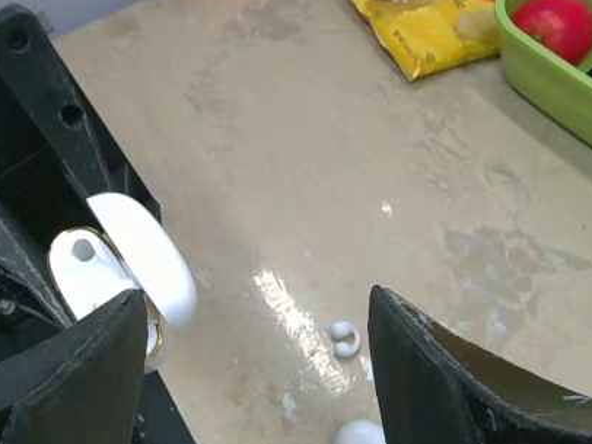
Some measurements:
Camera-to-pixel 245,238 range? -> Around 509 millimeters.
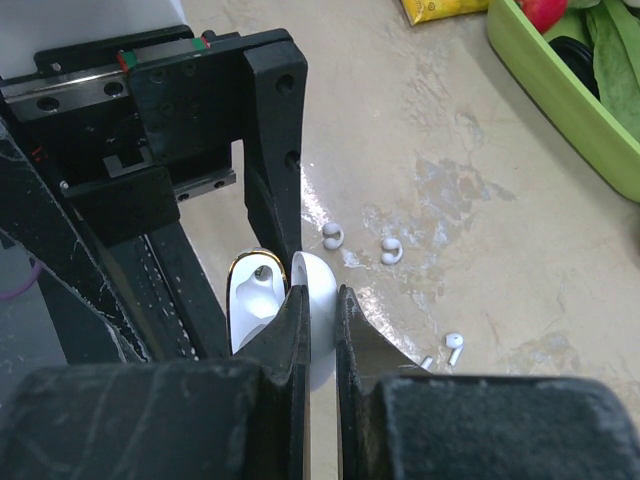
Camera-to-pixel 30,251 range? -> Around 130 millimeters.
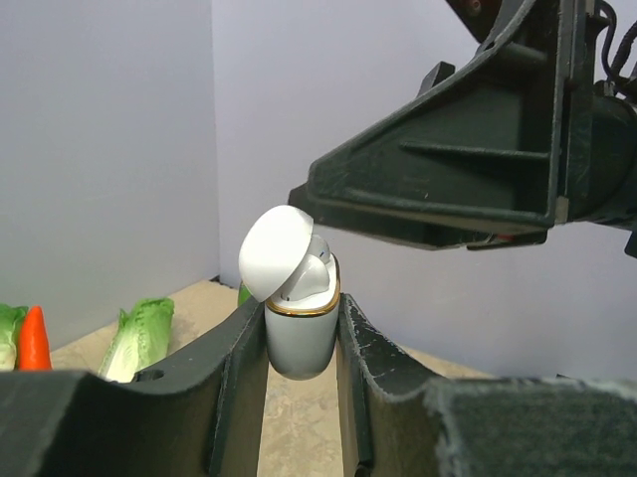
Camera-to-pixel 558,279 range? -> Around 593 millimeters.
